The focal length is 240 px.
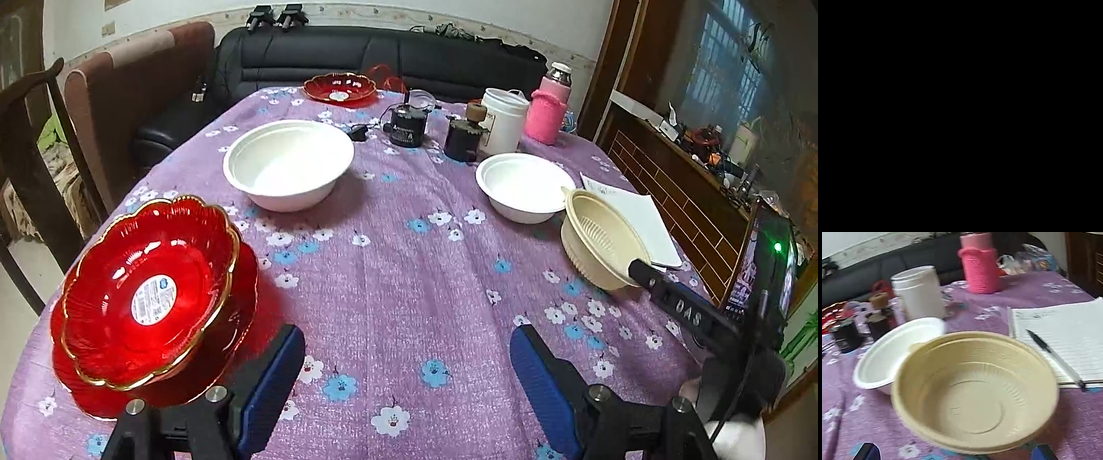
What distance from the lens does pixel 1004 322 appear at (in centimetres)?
40.9

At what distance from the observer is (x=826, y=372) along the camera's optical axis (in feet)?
1.265

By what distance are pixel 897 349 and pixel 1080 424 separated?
26.2cm

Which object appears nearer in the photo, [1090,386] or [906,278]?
[1090,386]

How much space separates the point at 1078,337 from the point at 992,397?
16.0 cm

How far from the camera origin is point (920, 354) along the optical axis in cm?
23.9

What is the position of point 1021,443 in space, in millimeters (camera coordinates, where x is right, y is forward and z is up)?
(42, 154, -67)

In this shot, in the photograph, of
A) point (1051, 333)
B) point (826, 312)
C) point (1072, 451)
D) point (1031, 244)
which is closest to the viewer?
point (1072, 451)

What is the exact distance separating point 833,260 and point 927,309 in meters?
1.547

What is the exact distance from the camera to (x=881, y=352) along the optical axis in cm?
33.3

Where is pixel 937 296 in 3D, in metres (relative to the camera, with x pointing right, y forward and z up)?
(-0.047, 0.452, 0.096)

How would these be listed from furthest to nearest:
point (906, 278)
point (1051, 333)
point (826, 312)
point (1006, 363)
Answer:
point (826, 312) > point (906, 278) > point (1051, 333) > point (1006, 363)

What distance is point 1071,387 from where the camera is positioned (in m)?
0.248

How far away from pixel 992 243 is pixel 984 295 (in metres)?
0.126

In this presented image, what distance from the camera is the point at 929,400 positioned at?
9.48 inches

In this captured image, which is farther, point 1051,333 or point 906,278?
point 906,278

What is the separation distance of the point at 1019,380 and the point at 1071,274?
5.029 feet

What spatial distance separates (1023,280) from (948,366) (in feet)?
1.419

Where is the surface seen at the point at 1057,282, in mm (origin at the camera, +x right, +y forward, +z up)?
(232, 543, 162)

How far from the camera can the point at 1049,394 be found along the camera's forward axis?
0.634 feet

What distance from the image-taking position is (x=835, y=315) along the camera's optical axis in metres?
0.684

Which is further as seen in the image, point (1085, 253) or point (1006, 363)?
point (1085, 253)

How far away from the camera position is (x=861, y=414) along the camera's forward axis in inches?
10.58
